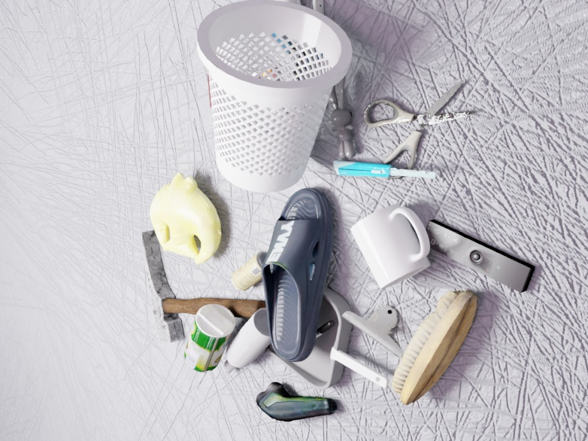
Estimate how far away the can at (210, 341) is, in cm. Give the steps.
Edge pixels: (223, 306), (194, 369)
Real size across the line of sight ≈ 12.0 cm
Size in pixels = √((223 − 194)² + (369 − 306)²) = 69 px
Focal length ≈ 690 px
Distance from the camera = focal length × real size / size in pixels = 690 × 12.0 / 69 = 120.0 cm
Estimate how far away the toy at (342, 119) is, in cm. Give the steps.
Edge pixels: (337, 83), (348, 160)
Real size across the line of sight ≈ 10.8 cm
Size in pixels = √((348 − 337)² + (160 − 83)²) = 78 px
Distance from the camera = focal length × real size / size in pixels = 690 × 10.8 / 78 = 95.5 cm
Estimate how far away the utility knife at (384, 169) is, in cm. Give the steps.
Edge pixels: (333, 168), (436, 174)
Real size across the line of sight ≈ 13.8 cm
Size in pixels = √((436 − 333)² + (174 − 168)²) = 103 px
Distance from the camera = focal length × real size / size in pixels = 690 × 13.8 / 103 = 92.4 cm
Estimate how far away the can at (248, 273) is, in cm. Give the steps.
Edge pixels: (231, 281), (266, 253)
Real size across the line of sight ≈ 7.6 cm
Size in pixels = √((266 − 231)² + (281 − 253)²) = 45 px
Distance from the camera = focal length × real size / size in pixels = 690 × 7.6 / 45 = 116.5 cm
